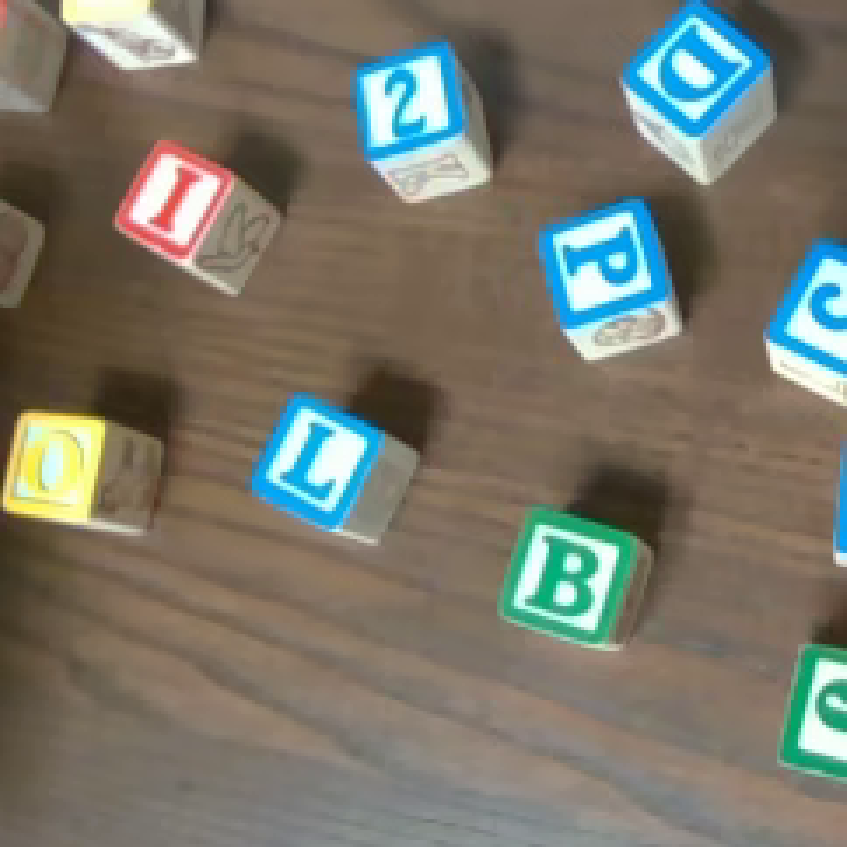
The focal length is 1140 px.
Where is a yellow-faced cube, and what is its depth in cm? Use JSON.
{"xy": [85, 460], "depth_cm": 32.3}
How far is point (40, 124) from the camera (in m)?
0.377
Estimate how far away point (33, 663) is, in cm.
35.2
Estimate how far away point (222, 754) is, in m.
0.335
